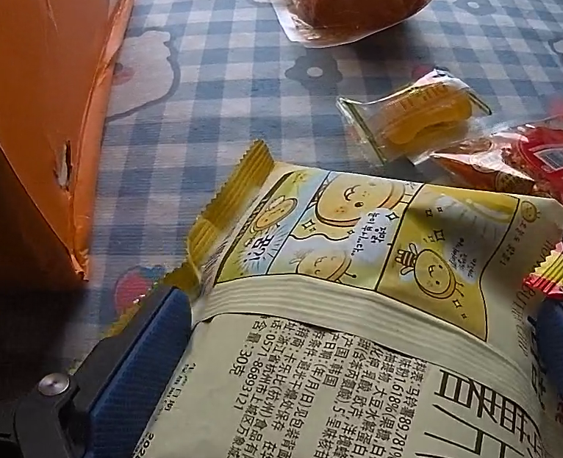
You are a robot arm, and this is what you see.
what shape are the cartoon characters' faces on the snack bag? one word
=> round
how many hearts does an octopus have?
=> three
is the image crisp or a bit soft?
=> a bit soft and grainy
Camera-to-checked tablecloth seen at (x=210, y=38) range?
=> Roughly 25.1 centimetres.
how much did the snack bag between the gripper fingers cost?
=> Can't tell what it cost from the photo.
